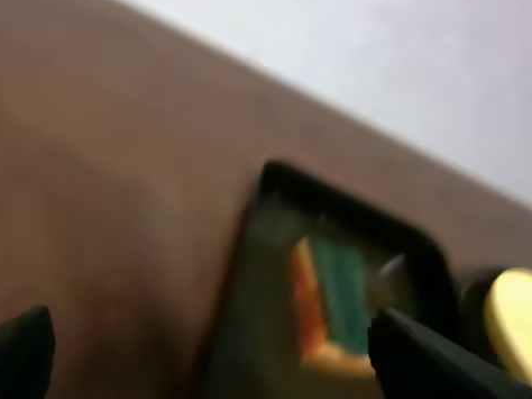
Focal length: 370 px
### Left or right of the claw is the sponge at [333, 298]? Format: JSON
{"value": "right"}

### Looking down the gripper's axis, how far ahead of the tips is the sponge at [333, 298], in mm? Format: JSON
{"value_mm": 127}

